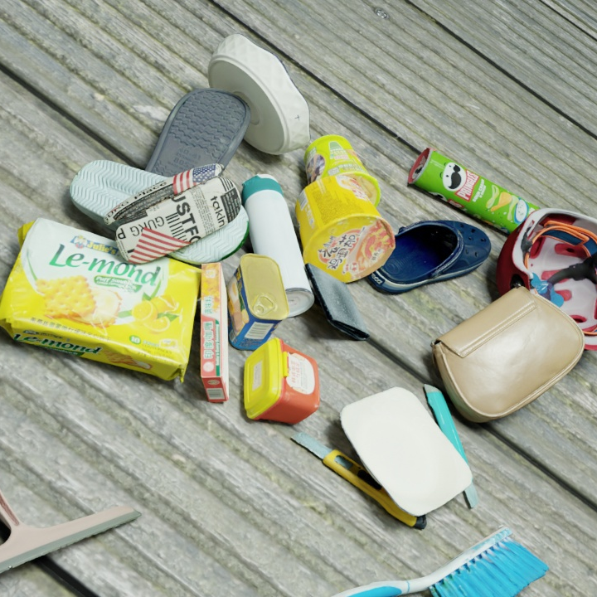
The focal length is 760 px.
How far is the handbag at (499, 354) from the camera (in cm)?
109.5
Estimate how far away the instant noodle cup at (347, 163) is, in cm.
121.2
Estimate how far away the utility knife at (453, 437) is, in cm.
104.1
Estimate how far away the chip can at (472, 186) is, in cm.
135.8
